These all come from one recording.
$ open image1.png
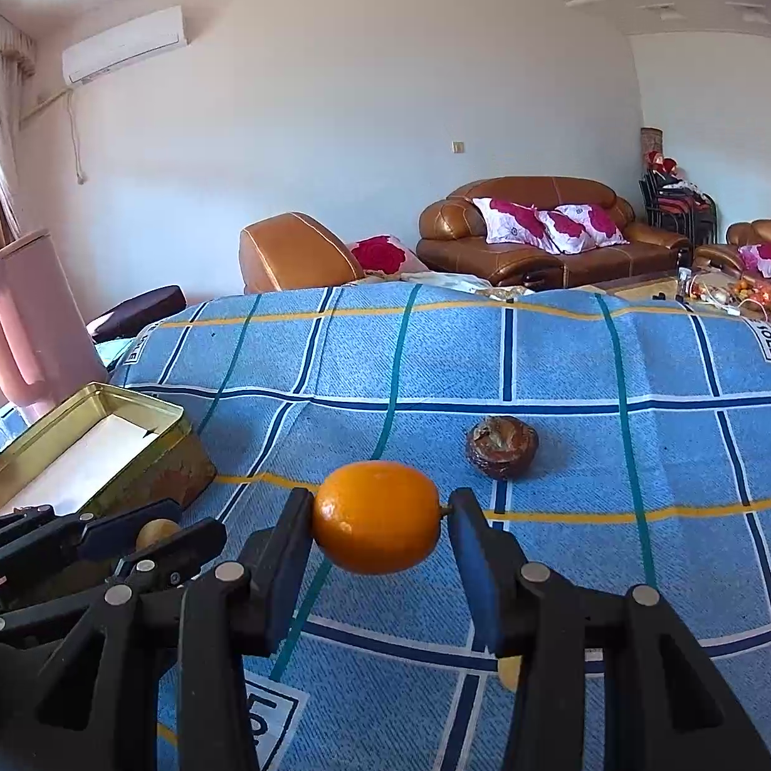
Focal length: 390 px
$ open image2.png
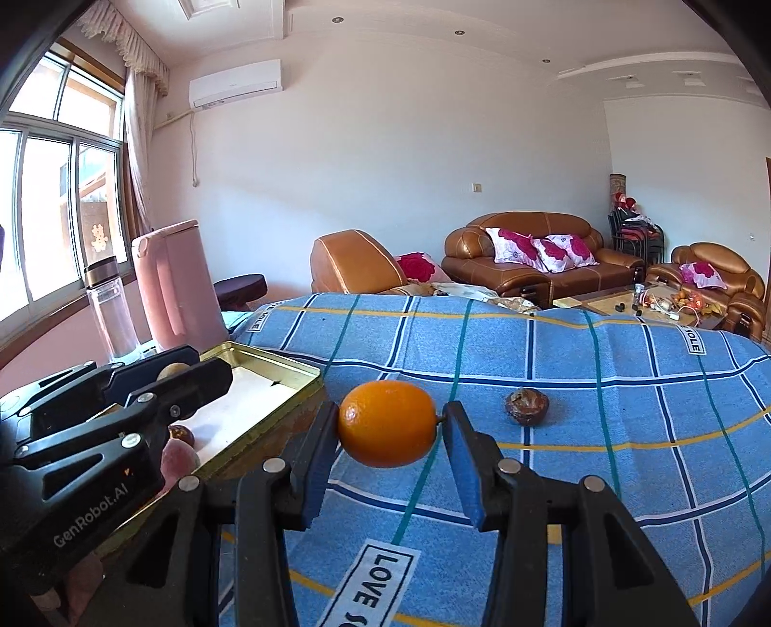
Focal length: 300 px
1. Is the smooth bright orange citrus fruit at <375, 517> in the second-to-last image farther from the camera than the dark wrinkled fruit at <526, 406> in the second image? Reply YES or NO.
NO
